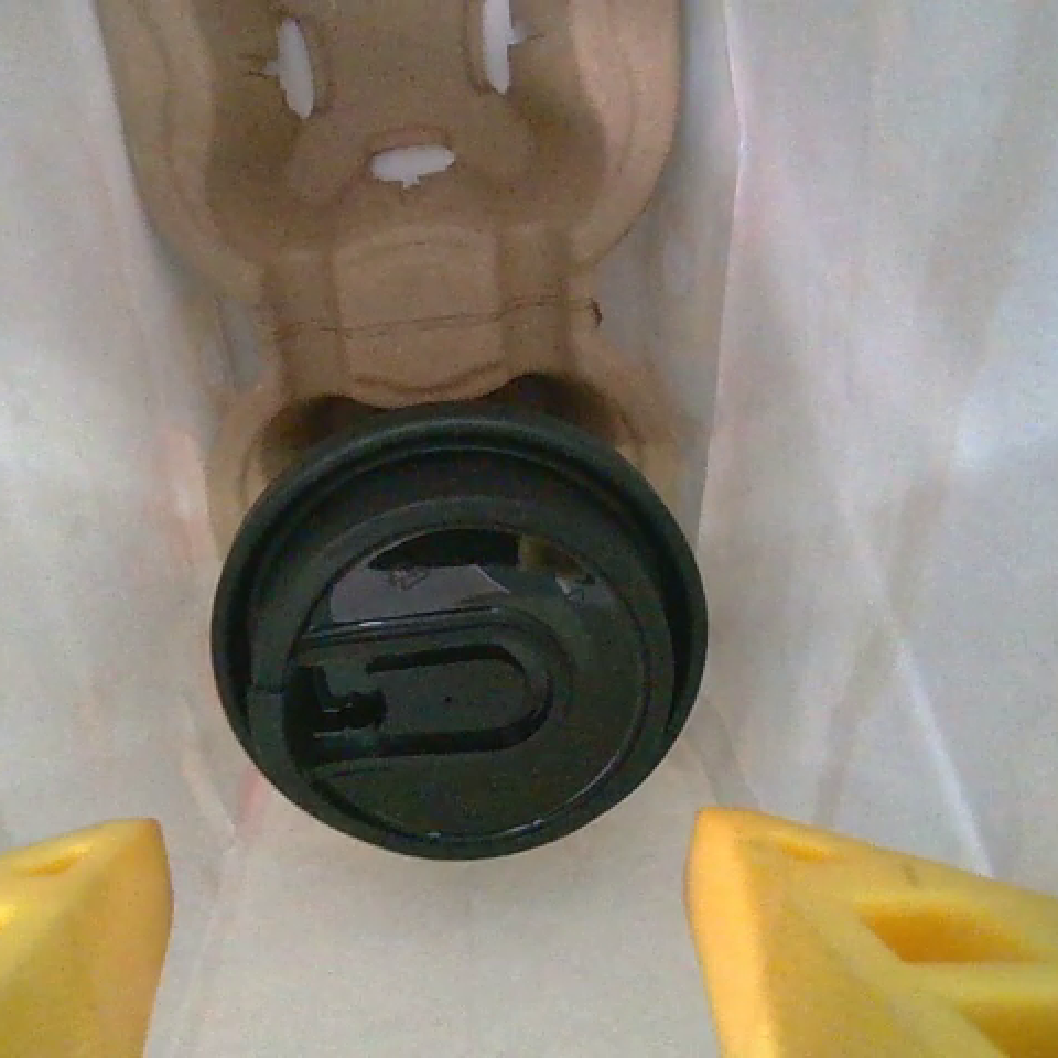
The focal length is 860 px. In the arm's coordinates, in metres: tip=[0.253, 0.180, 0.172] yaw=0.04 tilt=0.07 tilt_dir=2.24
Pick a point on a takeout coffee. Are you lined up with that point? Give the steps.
Takeout coffee: at (459, 664)
Where the gripper would land: (438, 620)
Gap right in the image ≈ 0.004 m
Gap up in the image ≈ -0.009 m
Image right, in the arm's axes = (cos(yaw), sin(yaw)) = (cos(0.04), sin(0.04)) = (0.999, 0.040)
Image up, in the arm's axes = (-sin(yaw), cos(yaw)) = (-0.040, 0.999)
Move = gap right × image right + gap up × image up = 0.004 × (0.999, 0.040) + (-0.009) × (-0.040, 0.999) = (0.004, -0.009) m
New position = tip + move = (0.253, 0.180) + (0.004, -0.009) = (0.257, 0.171) m
Length of the move = √(0.004² + (-0.009)²) = 0.010 m
Lined up (within 0.02 m)? 0.010 < 0.02, so yes
